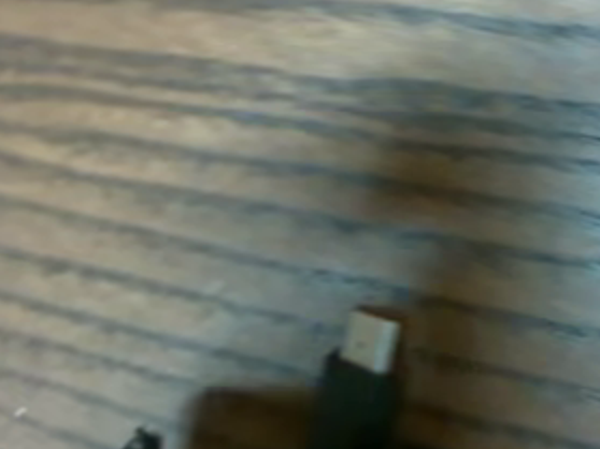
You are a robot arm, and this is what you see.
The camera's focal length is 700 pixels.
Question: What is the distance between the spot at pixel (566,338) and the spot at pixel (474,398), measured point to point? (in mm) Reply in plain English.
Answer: From the spot at pixel (566,338) to the spot at pixel (474,398) it is 15 millimeters.

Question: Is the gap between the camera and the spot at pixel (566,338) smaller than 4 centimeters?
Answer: No

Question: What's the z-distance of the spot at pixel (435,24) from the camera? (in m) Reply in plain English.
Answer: The range from the camera to the spot at pixel (435,24) is 0.100 meters.

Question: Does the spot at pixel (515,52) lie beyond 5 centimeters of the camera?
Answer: Yes

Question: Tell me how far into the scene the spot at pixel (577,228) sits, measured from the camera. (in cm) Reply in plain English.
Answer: In this image, the depth of the spot at pixel (577,228) is roughly 9.5 centimeters.

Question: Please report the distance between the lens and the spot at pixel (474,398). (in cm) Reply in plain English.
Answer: The distance from the camera to the spot at pixel (474,398) is 9.7 centimeters.

